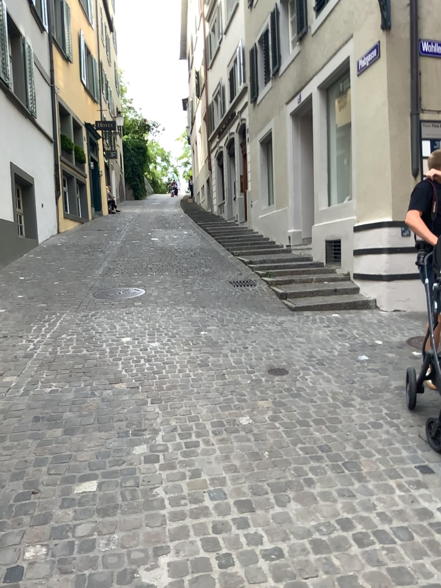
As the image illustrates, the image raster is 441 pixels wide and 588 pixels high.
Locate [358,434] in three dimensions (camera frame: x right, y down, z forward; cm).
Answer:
(85, 90, 300)

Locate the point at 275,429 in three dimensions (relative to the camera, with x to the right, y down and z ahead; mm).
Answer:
(353, 894, 3072)

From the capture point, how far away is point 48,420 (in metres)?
3.20

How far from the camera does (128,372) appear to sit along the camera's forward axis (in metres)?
4.03

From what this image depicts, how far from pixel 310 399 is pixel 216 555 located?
1.68m

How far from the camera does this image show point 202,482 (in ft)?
8.25

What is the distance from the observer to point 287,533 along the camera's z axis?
6.99 ft

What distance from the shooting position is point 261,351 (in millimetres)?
4547

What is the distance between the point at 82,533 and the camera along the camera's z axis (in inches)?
84.1

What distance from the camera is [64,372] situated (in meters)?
4.02

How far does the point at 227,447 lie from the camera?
2857 millimetres

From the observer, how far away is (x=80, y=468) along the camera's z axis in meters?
2.63

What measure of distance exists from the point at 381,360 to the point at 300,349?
737 mm

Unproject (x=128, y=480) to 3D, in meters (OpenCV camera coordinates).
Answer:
(-0.47, 1.00, 2.53)

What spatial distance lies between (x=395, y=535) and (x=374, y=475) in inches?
18.3

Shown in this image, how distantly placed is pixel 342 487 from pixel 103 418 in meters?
1.59

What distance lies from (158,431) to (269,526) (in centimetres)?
107
